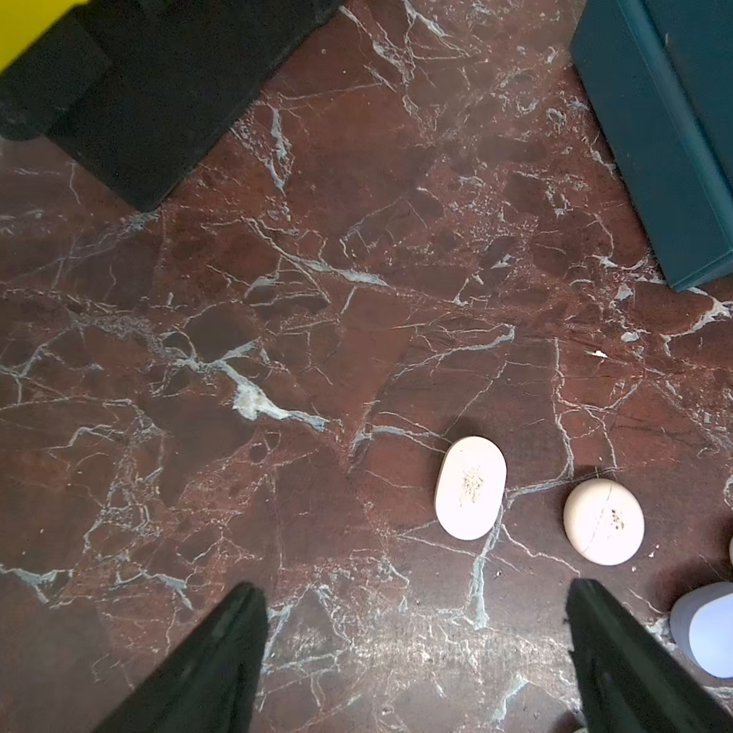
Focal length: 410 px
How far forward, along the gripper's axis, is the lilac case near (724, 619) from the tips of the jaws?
3.7 inches
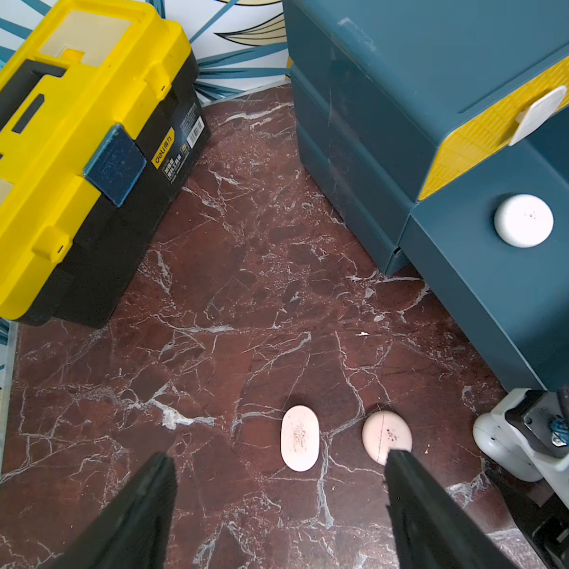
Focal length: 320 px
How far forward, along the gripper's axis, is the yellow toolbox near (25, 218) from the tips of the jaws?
8.8 inches
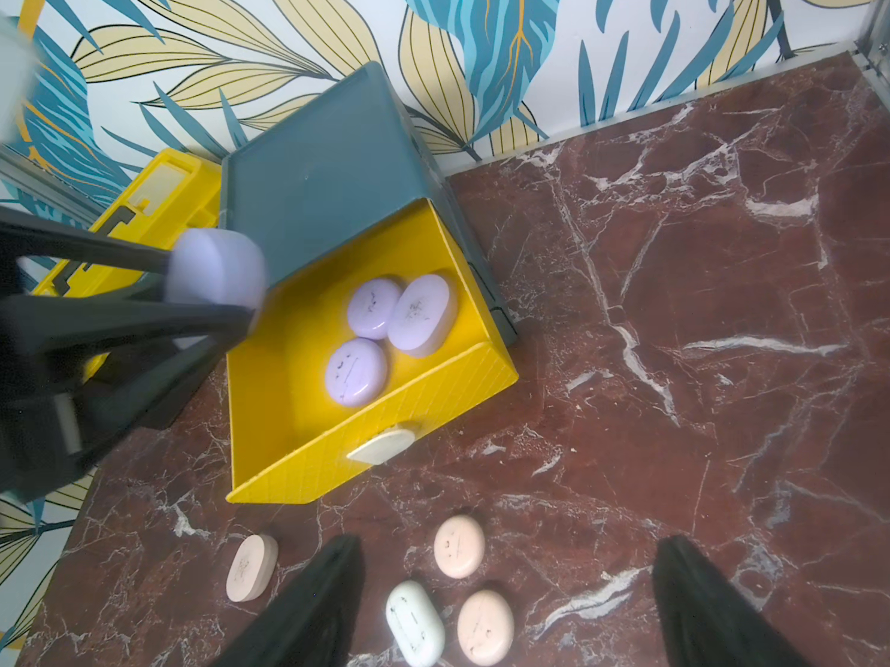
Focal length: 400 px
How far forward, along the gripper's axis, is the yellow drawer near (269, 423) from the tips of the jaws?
6.8 inches
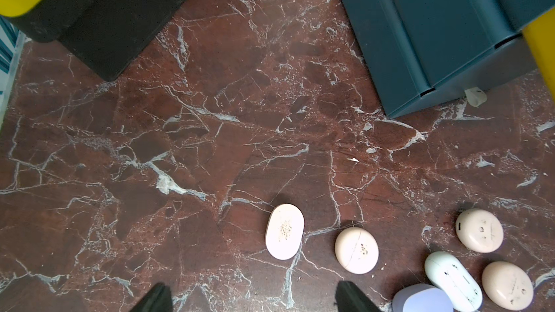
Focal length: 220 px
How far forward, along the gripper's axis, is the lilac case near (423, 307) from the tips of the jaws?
3.6 inches
